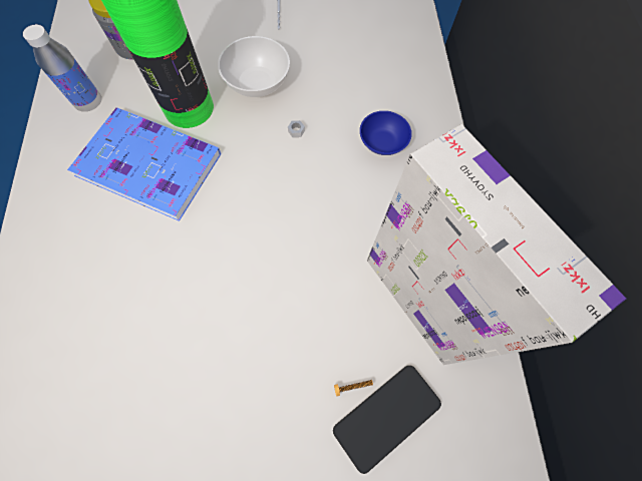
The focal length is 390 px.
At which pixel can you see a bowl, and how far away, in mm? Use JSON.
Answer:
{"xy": [385, 132], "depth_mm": 676}

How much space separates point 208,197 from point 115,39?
342 mm

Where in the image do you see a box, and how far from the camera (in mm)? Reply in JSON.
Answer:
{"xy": [483, 259], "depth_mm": 313}

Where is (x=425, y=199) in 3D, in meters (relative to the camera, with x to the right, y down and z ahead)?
(0.093, -0.036, 0.342)

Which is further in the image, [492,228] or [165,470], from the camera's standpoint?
[165,470]

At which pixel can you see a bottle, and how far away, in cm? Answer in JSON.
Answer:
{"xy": [62, 69], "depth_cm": 60.3}

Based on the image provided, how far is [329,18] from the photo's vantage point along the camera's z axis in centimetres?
77.8

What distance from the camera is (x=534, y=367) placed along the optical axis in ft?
2.43

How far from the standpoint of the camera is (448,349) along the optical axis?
1.605 feet

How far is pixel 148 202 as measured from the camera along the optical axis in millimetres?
603

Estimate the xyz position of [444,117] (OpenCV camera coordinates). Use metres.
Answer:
(0.223, -0.221, 0.694)

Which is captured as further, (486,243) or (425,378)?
(425,378)

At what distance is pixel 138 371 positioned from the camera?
533 millimetres

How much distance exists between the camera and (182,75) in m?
0.58

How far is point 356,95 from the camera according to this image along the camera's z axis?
70.9 cm

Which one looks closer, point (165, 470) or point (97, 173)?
point (165, 470)

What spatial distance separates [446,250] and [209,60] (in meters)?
0.61

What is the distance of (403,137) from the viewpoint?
2.168ft

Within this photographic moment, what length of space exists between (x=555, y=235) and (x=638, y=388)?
36.9cm

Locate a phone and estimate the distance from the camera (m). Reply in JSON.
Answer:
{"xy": [386, 418], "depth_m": 0.509}

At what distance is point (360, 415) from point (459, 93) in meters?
0.85
